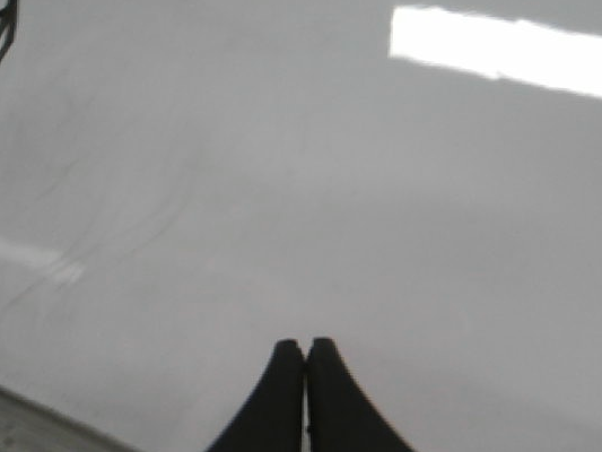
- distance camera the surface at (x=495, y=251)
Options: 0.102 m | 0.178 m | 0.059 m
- 0.178 m
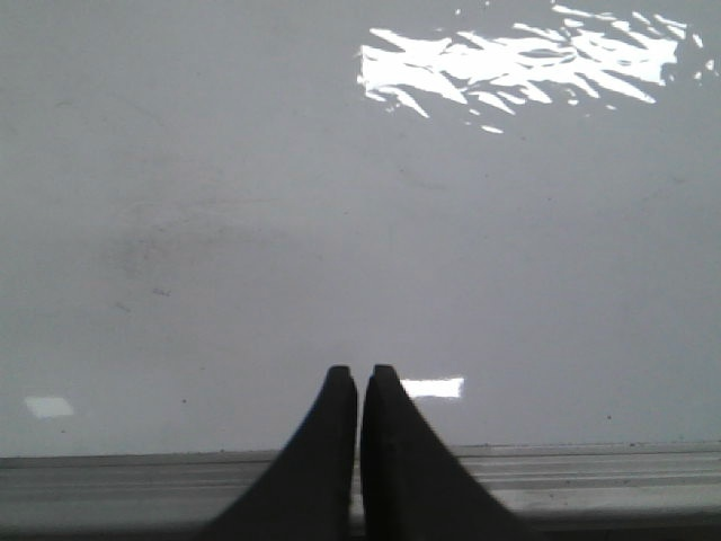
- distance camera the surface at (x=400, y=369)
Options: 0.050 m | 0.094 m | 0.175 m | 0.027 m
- 0.175 m
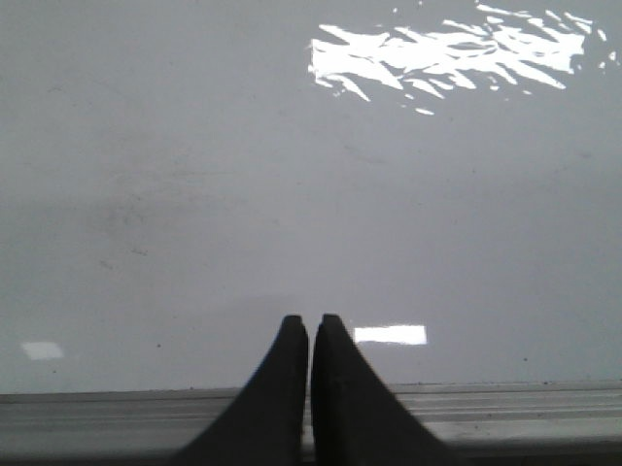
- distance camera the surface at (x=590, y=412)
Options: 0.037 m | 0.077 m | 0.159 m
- 0.159 m
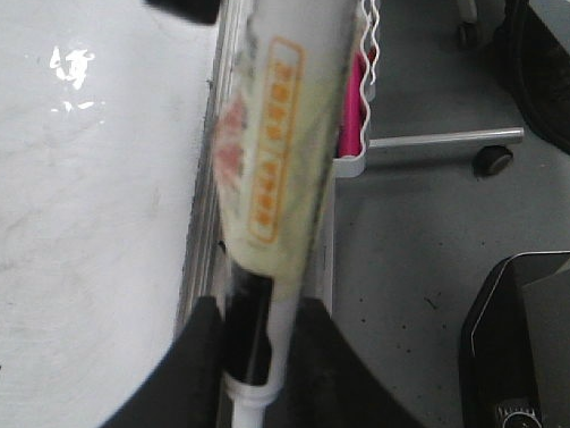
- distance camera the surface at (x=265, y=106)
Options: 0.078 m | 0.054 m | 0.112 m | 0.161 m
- 0.078 m
